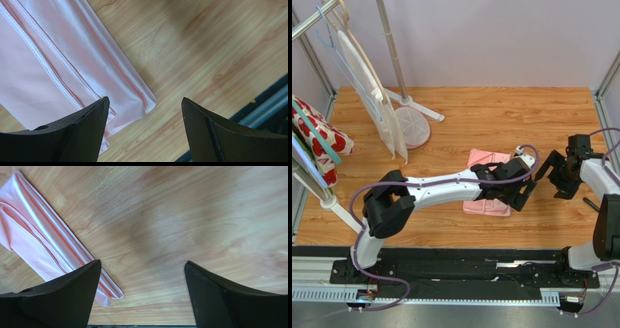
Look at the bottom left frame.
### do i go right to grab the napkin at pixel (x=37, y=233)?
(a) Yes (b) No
(b) No

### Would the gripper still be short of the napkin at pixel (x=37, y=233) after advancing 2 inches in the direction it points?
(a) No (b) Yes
(b) Yes

